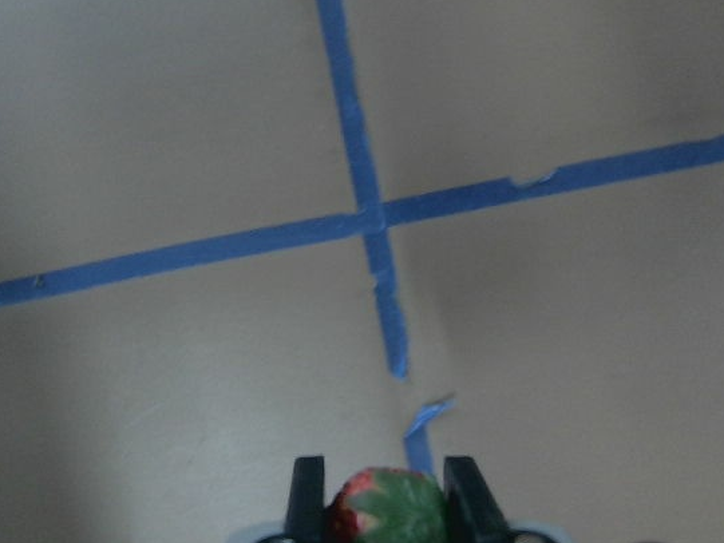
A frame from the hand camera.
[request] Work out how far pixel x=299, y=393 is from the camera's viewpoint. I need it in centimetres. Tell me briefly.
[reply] Roughly 24.2 cm.
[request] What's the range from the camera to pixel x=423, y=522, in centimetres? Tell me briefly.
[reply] Approximately 13.5 cm.
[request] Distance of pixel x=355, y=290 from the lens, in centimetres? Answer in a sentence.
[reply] It's 23.9 cm away.
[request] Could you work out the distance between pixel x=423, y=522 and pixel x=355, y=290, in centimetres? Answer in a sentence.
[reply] I get 11.5 cm.
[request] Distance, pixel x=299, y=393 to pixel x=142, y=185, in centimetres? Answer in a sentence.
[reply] My estimate is 10.3 cm.
